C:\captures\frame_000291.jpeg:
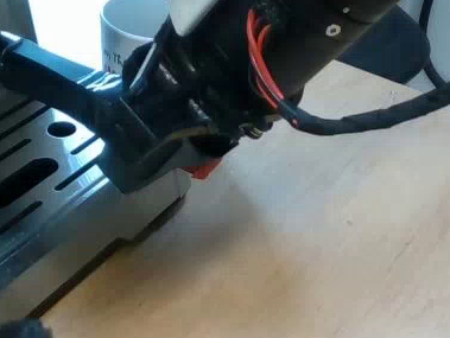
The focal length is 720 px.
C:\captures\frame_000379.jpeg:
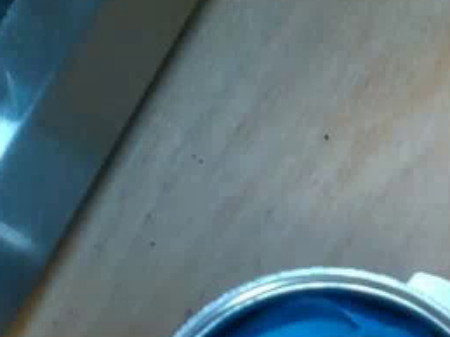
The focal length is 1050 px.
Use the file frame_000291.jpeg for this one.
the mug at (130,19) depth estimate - 575 millimeters.
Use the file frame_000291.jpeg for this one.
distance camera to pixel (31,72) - 351 millimeters.
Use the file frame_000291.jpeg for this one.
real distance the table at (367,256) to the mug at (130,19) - 261 millimeters.
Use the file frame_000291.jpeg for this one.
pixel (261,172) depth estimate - 563 millimeters.
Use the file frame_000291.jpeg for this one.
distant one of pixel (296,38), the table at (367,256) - The table at (367,256).
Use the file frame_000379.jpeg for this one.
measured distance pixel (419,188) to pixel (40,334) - 81 millimeters.
